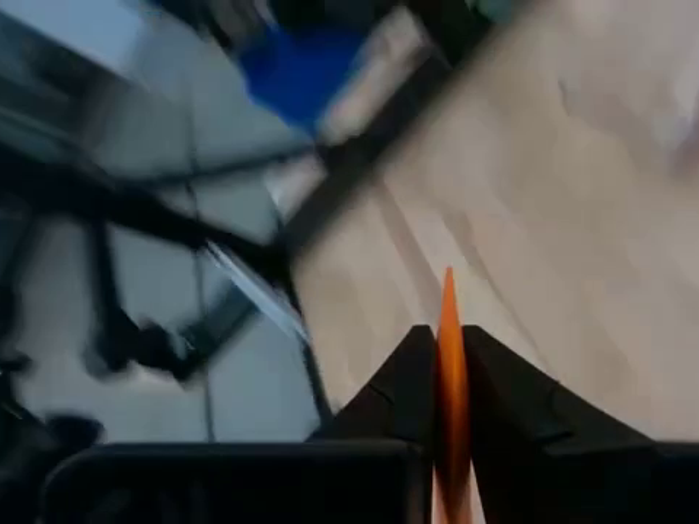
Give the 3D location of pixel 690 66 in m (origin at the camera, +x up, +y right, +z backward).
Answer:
(0.140, 0.242, -0.310)

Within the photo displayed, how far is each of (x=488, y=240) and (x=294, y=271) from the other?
29.8 centimetres

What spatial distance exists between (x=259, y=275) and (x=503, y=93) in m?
0.365

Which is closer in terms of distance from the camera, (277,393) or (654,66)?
(654,66)

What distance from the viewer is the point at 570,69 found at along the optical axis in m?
0.395

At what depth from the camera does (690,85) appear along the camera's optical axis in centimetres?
30.5

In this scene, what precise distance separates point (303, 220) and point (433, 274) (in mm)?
233

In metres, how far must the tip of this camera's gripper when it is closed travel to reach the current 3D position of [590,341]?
0.259

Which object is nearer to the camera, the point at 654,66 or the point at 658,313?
the point at 658,313

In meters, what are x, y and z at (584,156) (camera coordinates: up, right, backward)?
(0.085, 0.188, -0.360)

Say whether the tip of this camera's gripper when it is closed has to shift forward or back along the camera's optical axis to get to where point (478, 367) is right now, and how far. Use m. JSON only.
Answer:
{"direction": "back", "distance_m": 0.026}

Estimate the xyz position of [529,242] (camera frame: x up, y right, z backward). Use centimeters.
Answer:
(1.6, 14.9, -37.7)

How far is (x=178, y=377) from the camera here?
0.739 meters

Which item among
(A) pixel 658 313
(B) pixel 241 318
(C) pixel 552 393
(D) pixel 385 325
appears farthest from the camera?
(B) pixel 241 318

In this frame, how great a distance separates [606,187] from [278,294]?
0.413m

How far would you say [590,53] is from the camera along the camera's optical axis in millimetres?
383

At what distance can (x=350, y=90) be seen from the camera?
24.79 inches

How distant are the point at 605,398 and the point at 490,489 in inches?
10.75

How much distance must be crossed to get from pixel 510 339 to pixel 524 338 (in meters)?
0.013

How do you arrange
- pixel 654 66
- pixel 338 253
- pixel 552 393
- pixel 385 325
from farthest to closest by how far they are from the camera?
pixel 338 253, pixel 385 325, pixel 654 66, pixel 552 393

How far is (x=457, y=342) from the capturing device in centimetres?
9.3

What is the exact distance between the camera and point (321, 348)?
21.49 inches

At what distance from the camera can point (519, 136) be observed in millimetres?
416

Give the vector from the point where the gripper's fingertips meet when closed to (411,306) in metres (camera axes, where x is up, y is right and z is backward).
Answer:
(-0.024, 0.040, -0.350)

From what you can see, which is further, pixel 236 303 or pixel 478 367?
pixel 236 303

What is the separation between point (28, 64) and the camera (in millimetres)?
4011

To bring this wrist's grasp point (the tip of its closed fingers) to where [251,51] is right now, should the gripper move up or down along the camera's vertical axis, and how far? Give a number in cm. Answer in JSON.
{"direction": "up", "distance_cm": 14.8}
